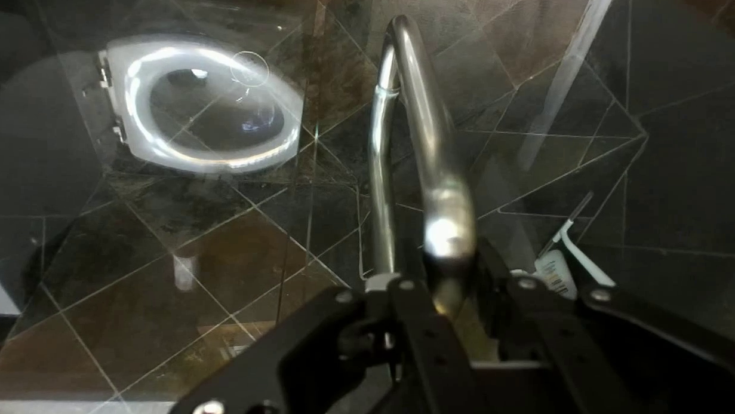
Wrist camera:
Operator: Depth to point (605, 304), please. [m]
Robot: 0.115 metres
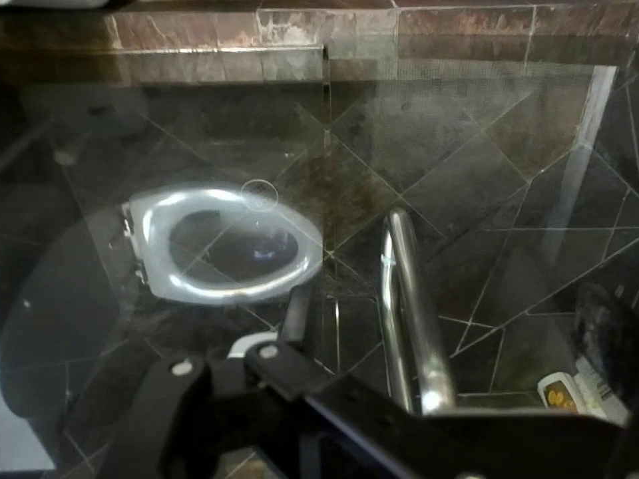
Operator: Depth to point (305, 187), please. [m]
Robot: 1.438 metres
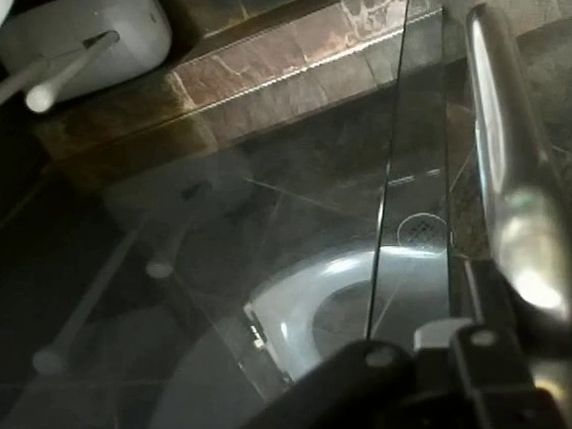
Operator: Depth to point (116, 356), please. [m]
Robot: 1.138 metres
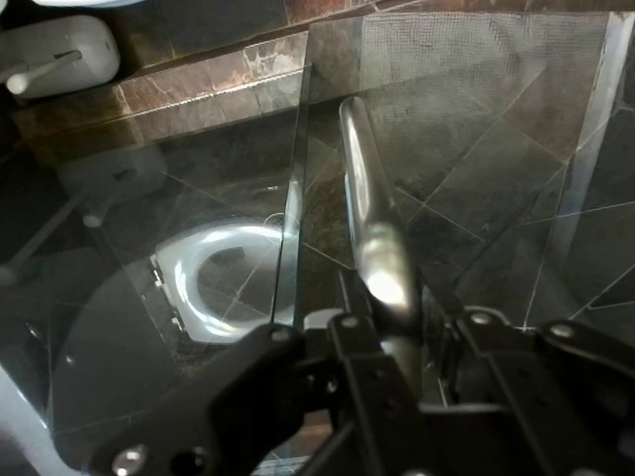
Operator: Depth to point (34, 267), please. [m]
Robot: 0.999 metres
